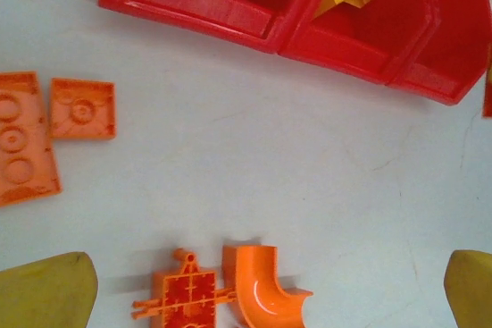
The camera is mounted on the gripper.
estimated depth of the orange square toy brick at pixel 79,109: 19 centimeters
